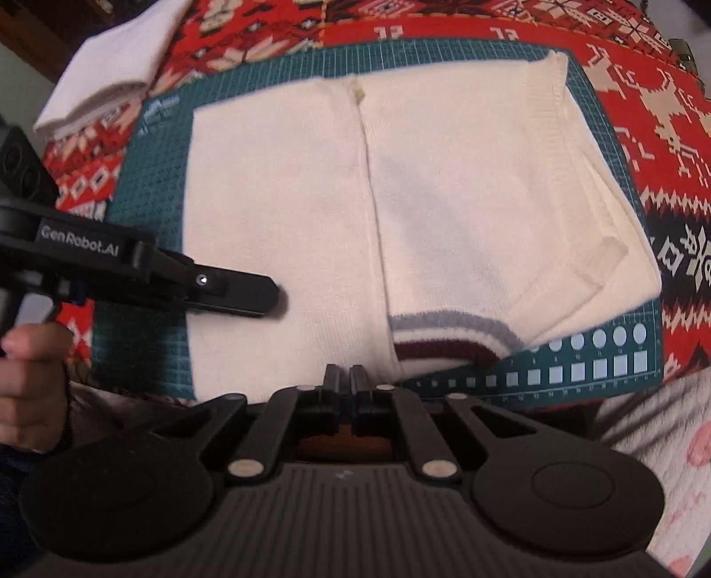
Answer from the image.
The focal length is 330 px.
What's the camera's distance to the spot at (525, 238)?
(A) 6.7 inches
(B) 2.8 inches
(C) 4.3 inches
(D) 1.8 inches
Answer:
A
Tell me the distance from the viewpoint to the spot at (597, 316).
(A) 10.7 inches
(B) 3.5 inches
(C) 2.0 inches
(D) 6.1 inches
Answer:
D
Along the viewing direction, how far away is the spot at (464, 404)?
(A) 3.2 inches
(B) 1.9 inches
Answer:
A
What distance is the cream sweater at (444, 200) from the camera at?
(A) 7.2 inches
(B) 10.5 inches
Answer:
A
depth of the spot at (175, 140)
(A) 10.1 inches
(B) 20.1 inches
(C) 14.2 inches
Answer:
A
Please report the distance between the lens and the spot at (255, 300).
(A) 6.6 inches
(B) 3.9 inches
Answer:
A
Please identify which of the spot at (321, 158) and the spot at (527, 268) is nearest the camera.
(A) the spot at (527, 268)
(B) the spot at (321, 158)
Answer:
A
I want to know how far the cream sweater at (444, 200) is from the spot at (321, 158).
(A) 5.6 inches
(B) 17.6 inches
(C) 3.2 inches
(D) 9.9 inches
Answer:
C
